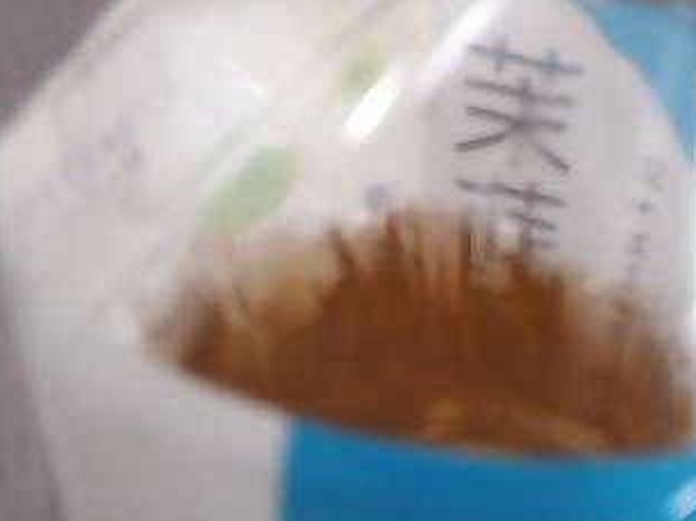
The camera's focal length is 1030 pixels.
Pixel column 83, row 462 vs pixel column 19, row 196, which is nearer the lens?
Pixel column 83, row 462
Looking at this photo, what's the depth of pixel column 633, row 199? A rough figure will do. Spell it out.
Twenty-four centimetres
camera to pixel column 53, row 214 distance pls
A rough figure will do. Spell it out.
Twenty-eight centimetres
Please estimate how far pixel column 562, row 228 lies from pixel column 601, row 164. A rough figure will do. Spell it out.
Two centimetres
Under 50 centimetres from the camera, pixel column 562, row 228? Return a boolean.
True
Which sits closer to the camera, pixel column 601, row 164 or pixel column 228, row 474, in this frame?
Pixel column 228, row 474
